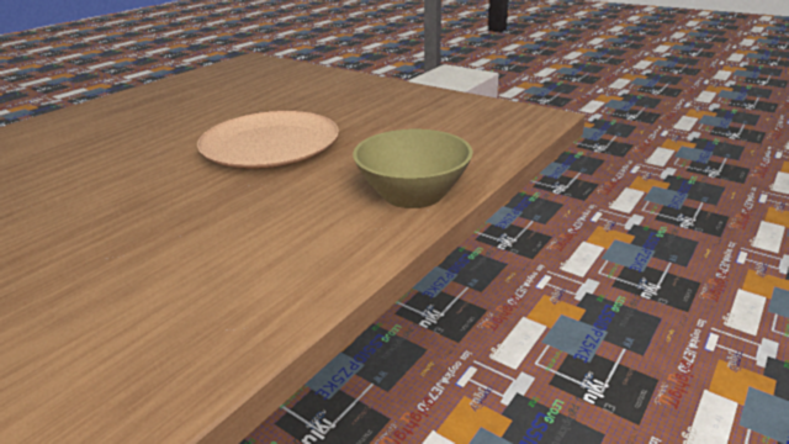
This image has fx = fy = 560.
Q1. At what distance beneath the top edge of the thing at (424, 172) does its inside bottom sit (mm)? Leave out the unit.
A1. 43

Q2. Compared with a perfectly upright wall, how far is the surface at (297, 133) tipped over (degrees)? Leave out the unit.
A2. 90

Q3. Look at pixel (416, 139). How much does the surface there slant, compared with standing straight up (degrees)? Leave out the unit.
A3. 24

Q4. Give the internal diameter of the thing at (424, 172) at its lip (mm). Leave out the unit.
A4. 105

